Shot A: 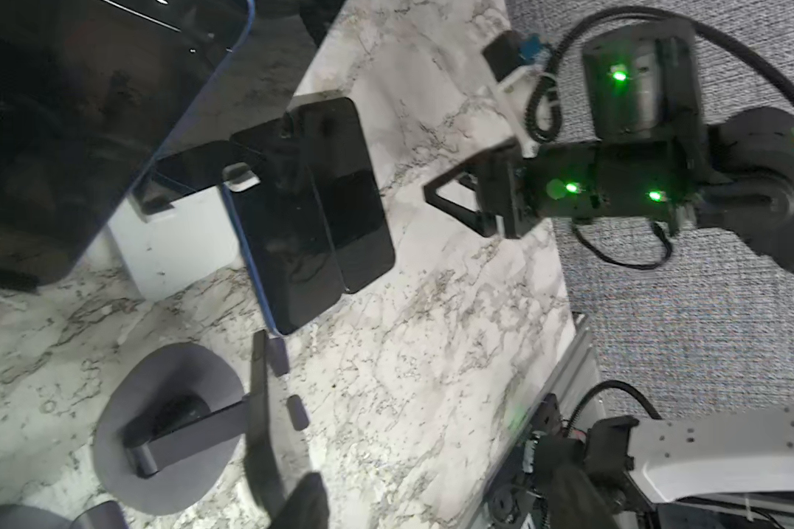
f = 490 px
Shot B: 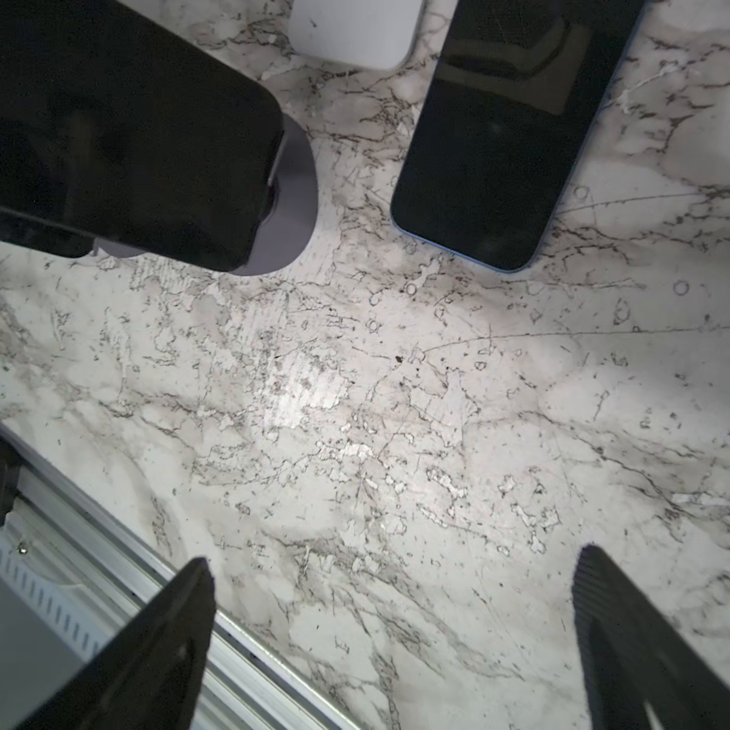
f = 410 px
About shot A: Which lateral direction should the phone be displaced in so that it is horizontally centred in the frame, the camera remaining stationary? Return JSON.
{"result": "right"}
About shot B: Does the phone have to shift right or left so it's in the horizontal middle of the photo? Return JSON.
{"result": "left"}
